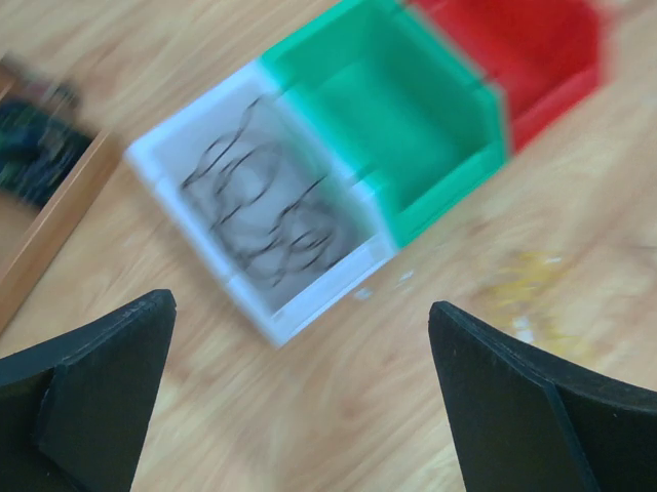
Input: I'd like to know the distance between the surface at <626, 378> and the table near <311, 384>.
Output: Estimated: 0.254 meters.
Input: Find the depth of the table near <311, 384>.
Output: Roughly 0.356 meters from the viewpoint.
Input: Distance from camera: which is greater, the surface at <163, 357> or the surface at <321, 180>?
Output: The surface at <321, 180> is further.
Input: Judging from the image, how far is the surface at <437, 160> from the surface at <386, 99>?
Output: approx 0.075 meters
Input: Range to the surface at <275, 304>?
Output: Around 0.368 meters.
Input: Based on this photo, what's the distance between the surface at <163, 357> and the surface at <275, 304>?
Output: Looks like 0.228 meters.
Input: The surface at <104, 258> from the surface at <321, 180>, distance?
Output: approx 0.200 meters
